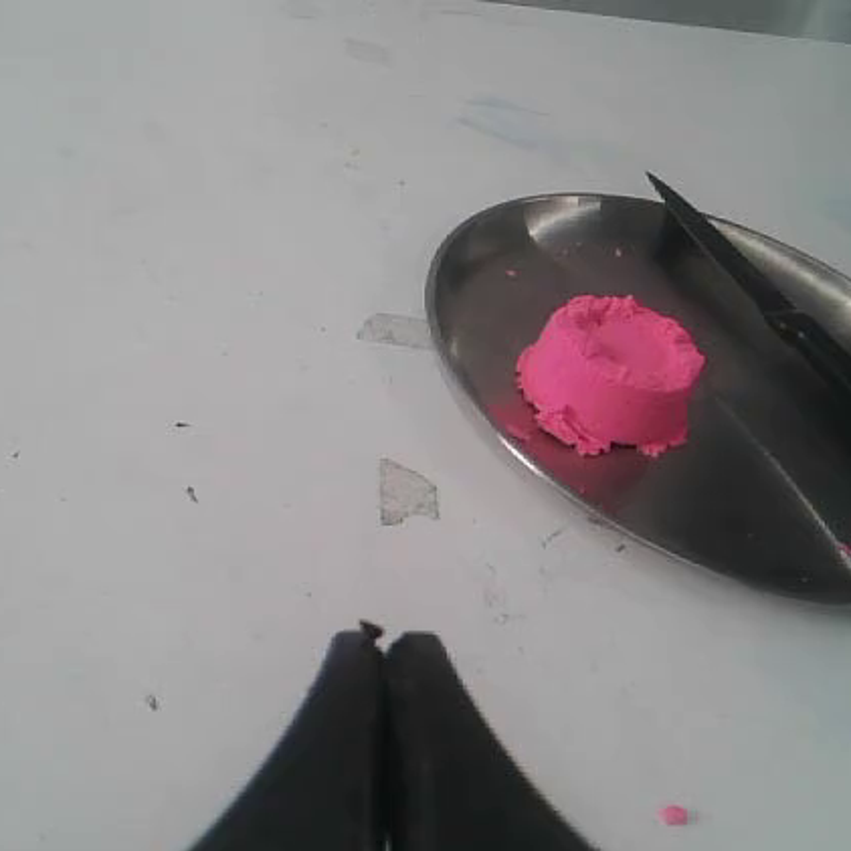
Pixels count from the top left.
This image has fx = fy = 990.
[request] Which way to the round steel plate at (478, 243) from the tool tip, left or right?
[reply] right
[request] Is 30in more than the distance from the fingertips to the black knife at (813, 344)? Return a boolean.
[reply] true
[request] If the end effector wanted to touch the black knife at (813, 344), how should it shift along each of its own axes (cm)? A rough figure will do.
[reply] 18cm right, 4cm down and 30cm forward
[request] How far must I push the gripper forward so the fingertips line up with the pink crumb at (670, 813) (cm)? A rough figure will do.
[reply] 12cm
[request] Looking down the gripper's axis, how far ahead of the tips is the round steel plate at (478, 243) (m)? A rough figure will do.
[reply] 0.36m
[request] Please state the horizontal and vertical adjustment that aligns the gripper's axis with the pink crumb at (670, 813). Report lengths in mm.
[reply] 78mm right and 118mm down
